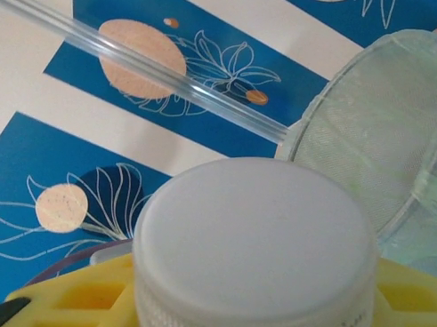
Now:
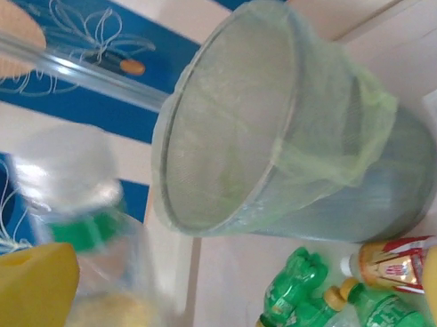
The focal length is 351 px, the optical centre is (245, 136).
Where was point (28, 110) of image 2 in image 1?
[163, 128]
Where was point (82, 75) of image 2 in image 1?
[211, 102]
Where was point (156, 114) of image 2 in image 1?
[273, 142]
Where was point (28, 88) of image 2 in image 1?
[166, 109]
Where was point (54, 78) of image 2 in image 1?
[188, 102]
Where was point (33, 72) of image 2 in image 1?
[172, 96]
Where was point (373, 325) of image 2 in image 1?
out of view
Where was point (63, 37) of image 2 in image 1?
[201, 67]
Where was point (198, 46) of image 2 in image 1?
[326, 79]
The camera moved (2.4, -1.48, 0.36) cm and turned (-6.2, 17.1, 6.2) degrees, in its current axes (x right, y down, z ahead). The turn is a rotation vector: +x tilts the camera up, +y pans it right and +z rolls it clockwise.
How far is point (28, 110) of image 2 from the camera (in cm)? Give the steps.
Match in image 1: (163, 128)
Lens distortion: small
With the camera's turn undone = (163, 128) rotated by (6.2, -17.1, -6.2) degrees = (37, 102)
Disparity in x = 37 − 28 = 9 px, too small to triangulate
Estimated depth ≈ 77.1 cm
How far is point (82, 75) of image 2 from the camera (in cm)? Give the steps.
Match in image 1: (211, 102)
Lens distortion: small
With the camera's turn undone = (211, 102) rotated by (6.2, -17.1, -6.2) degrees = (91, 69)
Disparity in x = 91 − 82 = 9 px, too small to triangulate
Estimated depth ≈ 84.9 cm
